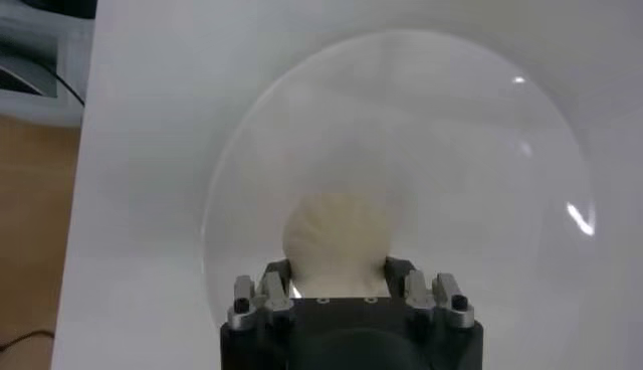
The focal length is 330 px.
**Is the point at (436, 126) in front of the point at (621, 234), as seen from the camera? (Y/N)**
Y

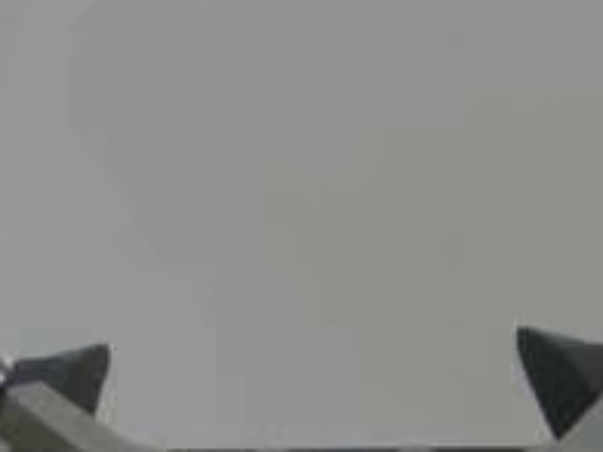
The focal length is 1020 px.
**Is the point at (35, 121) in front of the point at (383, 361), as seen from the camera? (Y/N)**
N

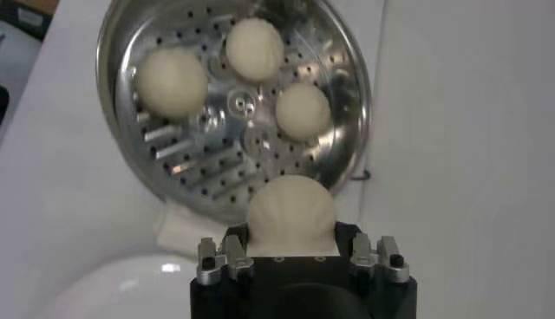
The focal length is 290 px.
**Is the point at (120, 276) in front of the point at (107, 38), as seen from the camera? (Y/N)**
N

